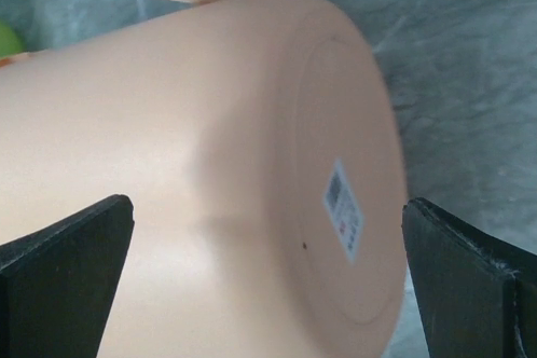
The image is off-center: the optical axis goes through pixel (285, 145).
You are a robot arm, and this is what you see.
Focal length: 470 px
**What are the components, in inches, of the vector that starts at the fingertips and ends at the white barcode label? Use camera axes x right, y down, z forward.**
(1.2, 0.3, 2.5)

